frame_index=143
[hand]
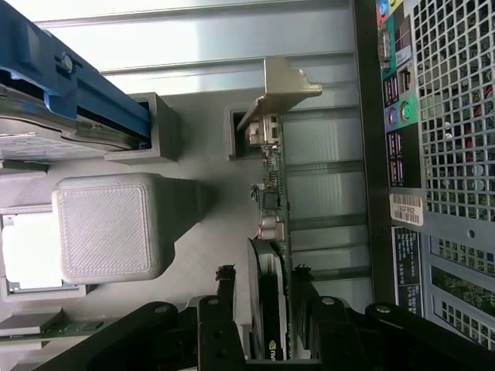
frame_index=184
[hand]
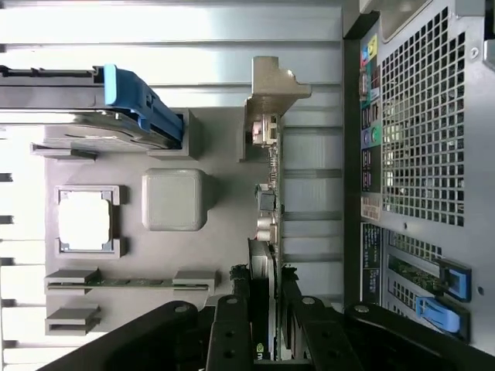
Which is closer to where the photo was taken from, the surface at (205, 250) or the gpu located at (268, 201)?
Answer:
gpu located at (268, 201)
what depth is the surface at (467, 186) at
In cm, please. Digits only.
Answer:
14.1
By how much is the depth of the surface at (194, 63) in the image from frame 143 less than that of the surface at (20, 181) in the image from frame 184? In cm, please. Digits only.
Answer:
6.5
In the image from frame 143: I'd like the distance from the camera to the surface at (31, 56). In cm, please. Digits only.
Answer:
7.5
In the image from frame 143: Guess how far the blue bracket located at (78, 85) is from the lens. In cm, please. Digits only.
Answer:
10.2
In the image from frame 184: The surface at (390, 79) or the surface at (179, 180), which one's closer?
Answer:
surface at (179, 180)
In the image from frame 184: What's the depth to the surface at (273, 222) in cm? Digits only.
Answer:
15.2
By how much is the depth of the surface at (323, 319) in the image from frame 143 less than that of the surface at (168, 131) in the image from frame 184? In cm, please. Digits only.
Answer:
11.3
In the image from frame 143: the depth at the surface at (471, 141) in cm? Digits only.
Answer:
13.1
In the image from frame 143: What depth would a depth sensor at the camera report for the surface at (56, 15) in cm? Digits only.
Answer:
22.3
